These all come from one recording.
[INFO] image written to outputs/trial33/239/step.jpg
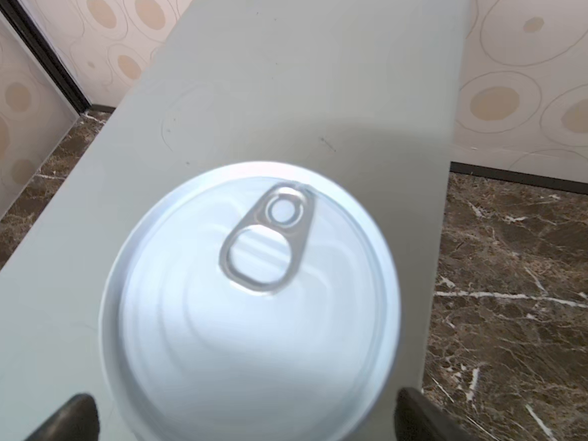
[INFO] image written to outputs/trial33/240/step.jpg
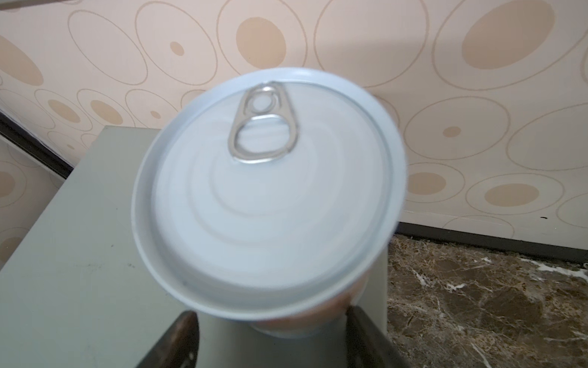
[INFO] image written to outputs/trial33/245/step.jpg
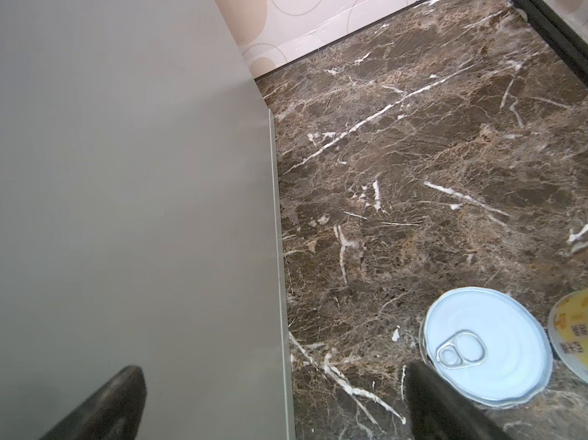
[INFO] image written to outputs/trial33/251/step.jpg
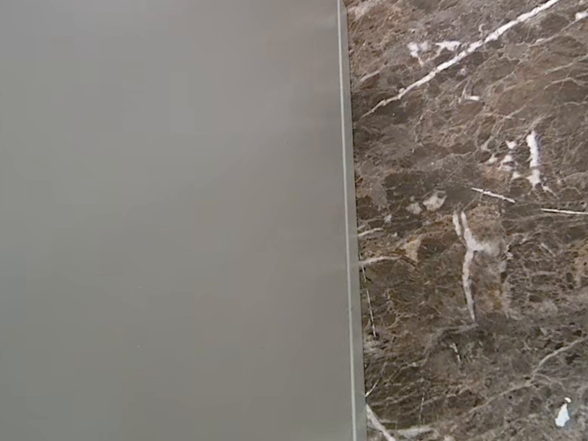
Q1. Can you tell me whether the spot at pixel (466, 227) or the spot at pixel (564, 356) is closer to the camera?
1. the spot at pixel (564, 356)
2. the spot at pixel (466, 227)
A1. 1.

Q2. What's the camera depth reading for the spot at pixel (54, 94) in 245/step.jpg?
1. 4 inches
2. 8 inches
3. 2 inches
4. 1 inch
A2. 1.

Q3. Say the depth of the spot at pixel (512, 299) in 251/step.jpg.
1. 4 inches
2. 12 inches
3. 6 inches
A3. 2.

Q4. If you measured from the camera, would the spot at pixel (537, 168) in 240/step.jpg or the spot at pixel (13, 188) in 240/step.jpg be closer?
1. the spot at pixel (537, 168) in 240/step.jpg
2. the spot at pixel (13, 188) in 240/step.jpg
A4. 1.

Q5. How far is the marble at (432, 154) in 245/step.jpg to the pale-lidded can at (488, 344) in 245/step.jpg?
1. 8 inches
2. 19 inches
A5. 1.

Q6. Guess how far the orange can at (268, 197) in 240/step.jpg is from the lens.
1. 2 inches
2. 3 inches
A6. 2.

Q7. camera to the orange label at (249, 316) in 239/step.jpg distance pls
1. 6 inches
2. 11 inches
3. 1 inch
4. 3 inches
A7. 1.

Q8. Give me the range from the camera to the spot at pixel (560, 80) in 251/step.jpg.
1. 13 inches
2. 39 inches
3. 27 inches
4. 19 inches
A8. 1.

